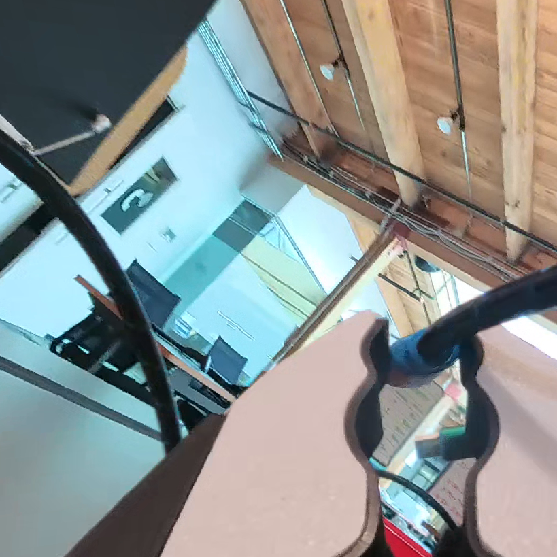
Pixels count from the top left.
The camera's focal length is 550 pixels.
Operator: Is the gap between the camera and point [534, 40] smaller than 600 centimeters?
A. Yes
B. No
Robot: A
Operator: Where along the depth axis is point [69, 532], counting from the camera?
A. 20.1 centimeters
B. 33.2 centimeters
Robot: B
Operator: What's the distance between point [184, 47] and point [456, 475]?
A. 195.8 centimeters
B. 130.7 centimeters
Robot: B
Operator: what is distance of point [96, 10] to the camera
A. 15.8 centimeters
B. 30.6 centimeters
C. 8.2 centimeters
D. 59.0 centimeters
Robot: D
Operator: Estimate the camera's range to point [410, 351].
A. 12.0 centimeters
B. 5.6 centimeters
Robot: A
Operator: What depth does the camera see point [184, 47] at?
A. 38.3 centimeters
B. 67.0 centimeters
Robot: B
